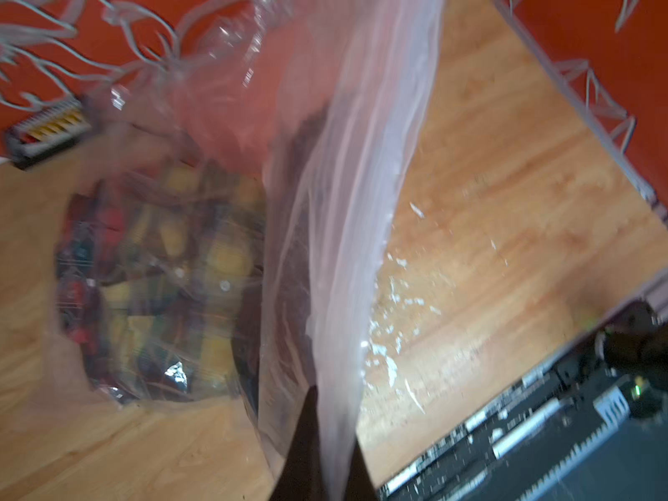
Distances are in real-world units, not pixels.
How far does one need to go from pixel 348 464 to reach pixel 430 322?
0.42 meters

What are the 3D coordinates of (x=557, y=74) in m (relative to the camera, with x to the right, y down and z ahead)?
(0.468, -0.347, 0.596)

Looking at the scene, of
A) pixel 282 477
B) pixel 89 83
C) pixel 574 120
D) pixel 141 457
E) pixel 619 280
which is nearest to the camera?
pixel 282 477

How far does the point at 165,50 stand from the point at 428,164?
0.49 metres

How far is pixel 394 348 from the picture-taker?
44.7 centimetres

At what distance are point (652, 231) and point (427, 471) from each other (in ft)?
1.81

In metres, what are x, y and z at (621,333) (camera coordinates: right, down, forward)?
(0.445, 0.120, 0.453)

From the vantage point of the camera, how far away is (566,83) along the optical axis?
1.984 feet

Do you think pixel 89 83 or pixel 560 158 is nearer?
pixel 89 83

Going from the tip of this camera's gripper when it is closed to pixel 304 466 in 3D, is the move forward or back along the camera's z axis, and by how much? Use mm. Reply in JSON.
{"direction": "back", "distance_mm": 31}

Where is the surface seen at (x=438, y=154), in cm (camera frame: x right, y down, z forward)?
(18.9, -16.4, 51.1)

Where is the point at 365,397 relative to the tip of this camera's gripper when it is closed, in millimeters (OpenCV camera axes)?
(51, 159, 335)

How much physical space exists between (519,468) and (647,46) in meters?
0.69

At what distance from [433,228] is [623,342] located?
312 millimetres

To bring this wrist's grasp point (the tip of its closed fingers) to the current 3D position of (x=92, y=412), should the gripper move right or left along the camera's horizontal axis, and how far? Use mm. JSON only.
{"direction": "left", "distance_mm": 345}

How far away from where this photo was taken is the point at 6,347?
402mm

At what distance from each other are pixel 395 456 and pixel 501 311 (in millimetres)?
268

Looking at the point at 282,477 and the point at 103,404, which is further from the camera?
the point at 103,404

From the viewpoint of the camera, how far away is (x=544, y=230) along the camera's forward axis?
50.2 centimetres

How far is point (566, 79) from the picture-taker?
0.61 m

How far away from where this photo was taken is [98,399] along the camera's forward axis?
0.40m

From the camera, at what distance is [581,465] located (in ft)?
1.44

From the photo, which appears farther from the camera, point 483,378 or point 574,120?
point 574,120

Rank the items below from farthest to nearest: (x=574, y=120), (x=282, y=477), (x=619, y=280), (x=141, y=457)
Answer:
(x=574, y=120), (x=619, y=280), (x=141, y=457), (x=282, y=477)

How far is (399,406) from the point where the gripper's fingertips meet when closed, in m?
0.39

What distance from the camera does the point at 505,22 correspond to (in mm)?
575

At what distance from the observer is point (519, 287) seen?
1.575 ft
